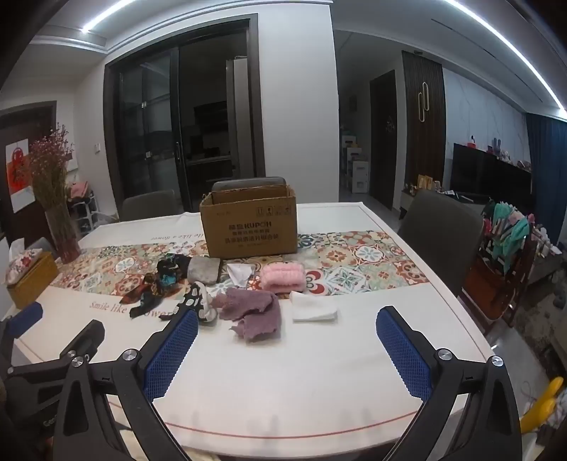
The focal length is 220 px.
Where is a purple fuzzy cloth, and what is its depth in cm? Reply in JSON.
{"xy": [257, 307], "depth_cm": 35.3}
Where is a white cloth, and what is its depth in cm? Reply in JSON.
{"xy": [310, 307], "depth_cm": 37.6}
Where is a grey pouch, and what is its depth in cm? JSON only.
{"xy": [203, 269], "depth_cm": 48.8}
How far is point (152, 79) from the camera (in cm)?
126.9
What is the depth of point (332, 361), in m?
0.289
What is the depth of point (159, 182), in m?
1.764
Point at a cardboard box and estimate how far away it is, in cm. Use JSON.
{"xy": [252, 221], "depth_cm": 51.3}
